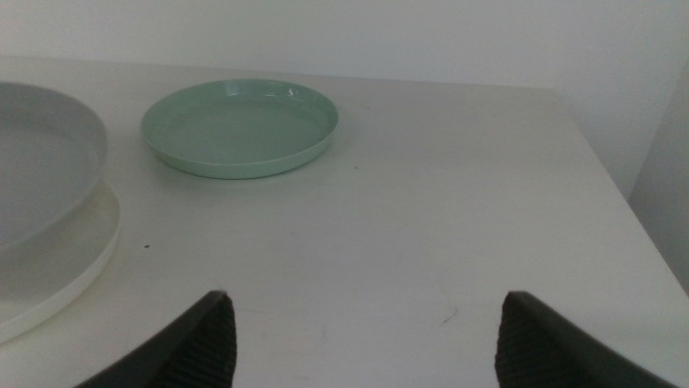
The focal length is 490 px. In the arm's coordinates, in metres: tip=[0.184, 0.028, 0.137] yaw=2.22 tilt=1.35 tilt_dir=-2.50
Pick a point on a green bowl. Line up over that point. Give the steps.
Green bowl: at (239, 127)
Where the gripper would land: below the image
Error right in the image ≈ -0.111 m
Error up in the image ≈ 0.360 m
Image right, in the arm's axes = (cos(yaw), sin(yaw)) = (cos(2.22), sin(2.22)) = (-0.605, 0.797)
Image up, in the arm's axes = (-sin(yaw), cos(yaw)) = (-0.797, -0.605)
Move = error right × image right + error up × image up = -0.111 × (-0.605, 0.797) + 0.360 × (-0.797, -0.605) = (-0.220, -0.306) m
Target = tip + move = (0.184, 0.028) + (-0.220, -0.306) = (-0.036, -0.278) m
Length of the move = √((-0.220)² + (-0.306)²) = 0.377 m
Already lined up (within 0.02 m)? 0.377 ≥ 0.02, so no
